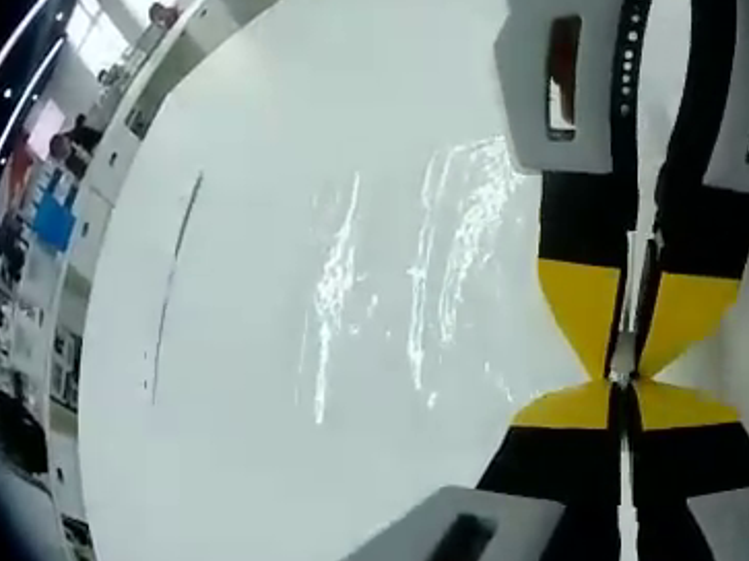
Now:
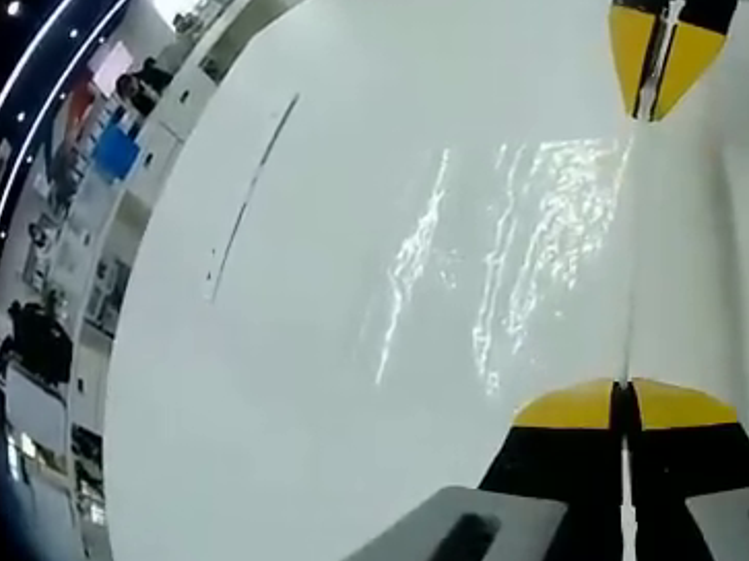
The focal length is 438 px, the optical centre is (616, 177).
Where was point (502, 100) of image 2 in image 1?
[400, 183]
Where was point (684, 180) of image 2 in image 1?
hidden
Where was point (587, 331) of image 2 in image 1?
hidden
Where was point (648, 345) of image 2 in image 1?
hidden
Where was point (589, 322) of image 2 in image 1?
hidden
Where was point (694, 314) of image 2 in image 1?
hidden
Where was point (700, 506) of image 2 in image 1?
on the gripper
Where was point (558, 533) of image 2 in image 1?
on the gripper
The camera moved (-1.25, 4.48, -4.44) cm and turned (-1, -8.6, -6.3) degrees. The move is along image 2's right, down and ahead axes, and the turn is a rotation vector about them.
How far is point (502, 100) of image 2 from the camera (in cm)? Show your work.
In image 1: (400, 183)
Lens distortion: too large to triangulate
Depth ≈ 32.0 cm
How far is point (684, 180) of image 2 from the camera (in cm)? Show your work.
In image 1: hidden, so can't triangulate
Depth ≈ 23.6 cm
